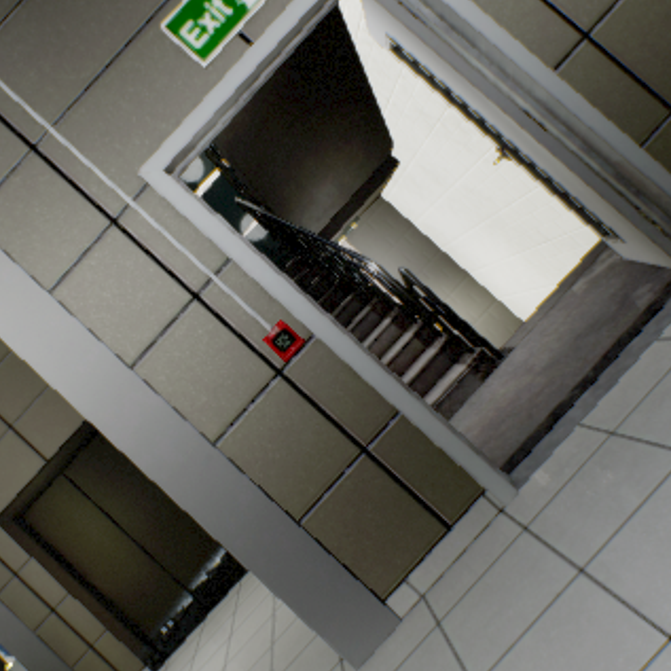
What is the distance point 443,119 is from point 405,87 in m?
0.44

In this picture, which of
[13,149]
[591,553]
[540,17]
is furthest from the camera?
[540,17]

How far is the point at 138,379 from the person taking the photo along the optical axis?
2.90 m

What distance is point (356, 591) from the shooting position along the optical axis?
296 cm

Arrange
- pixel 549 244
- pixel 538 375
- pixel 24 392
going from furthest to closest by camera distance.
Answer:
pixel 549 244
pixel 24 392
pixel 538 375

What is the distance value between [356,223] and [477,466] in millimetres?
5809

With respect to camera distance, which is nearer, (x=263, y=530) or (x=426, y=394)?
(x=263, y=530)

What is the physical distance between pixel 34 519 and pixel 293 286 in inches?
186

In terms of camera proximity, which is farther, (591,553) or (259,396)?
(259,396)

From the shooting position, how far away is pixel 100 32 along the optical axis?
2948 millimetres

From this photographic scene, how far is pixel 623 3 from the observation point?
3132 mm

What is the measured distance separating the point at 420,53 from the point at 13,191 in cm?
216

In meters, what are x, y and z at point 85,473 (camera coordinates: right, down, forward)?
(-2.46, 1.35, 6.42)

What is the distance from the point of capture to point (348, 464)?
3.00 m

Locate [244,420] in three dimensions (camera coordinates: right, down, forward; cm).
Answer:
(-41, 37, 297)

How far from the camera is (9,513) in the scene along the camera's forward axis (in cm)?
621

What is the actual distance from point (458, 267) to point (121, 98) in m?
6.92

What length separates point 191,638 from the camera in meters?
6.16

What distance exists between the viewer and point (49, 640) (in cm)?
625

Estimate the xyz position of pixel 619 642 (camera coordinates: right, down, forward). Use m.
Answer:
(0.73, 0.80, 1.88)

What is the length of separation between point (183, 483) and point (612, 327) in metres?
2.29

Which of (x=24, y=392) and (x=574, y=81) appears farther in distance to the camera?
(x=24, y=392)

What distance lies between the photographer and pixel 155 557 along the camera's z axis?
645 cm
